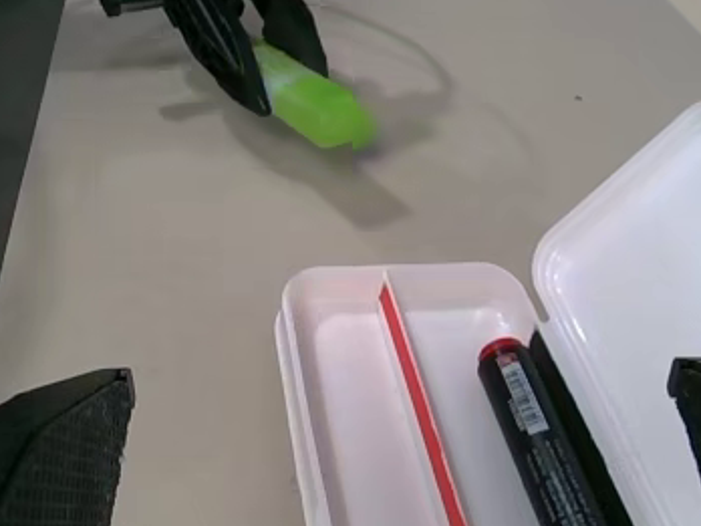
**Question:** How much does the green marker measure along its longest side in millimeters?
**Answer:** 54 mm

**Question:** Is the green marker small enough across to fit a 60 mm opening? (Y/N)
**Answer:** Y

